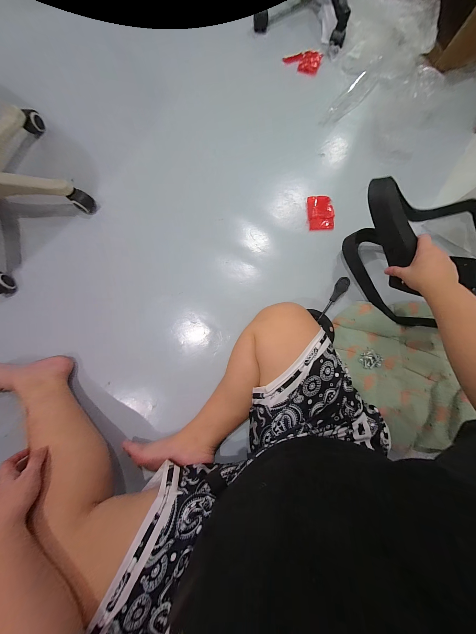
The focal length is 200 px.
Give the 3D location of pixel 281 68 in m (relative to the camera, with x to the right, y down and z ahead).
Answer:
(0.153, -0.887, 0.725)

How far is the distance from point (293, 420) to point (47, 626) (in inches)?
16.01

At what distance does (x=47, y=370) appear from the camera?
48.6 centimetres

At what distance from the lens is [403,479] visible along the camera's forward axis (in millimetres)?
355

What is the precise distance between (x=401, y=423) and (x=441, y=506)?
0.608 ft

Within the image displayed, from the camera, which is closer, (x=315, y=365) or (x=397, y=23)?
(x=315, y=365)

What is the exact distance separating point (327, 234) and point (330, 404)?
468mm

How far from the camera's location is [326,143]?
0.726 metres

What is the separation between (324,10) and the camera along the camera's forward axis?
2.396ft

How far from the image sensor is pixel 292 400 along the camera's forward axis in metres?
0.357

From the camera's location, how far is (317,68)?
70.6 cm

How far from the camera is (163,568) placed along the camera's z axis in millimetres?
295

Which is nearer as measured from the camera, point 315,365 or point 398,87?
point 315,365

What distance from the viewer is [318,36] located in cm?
74.1

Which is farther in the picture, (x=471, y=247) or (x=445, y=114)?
(x=445, y=114)

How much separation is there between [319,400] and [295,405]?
4.2 cm

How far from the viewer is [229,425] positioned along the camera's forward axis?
458 millimetres

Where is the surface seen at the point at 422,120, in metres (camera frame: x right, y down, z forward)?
(0.597, -0.635, 0.657)

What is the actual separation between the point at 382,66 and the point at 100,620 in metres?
1.453

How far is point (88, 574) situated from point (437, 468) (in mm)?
549

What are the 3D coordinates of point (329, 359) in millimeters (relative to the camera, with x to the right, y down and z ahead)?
(174, 80, 386)

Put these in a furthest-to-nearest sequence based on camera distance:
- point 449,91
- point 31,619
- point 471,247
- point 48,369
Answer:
point 449,91, point 471,247, point 48,369, point 31,619

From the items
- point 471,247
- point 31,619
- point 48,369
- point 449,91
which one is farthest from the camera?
point 449,91
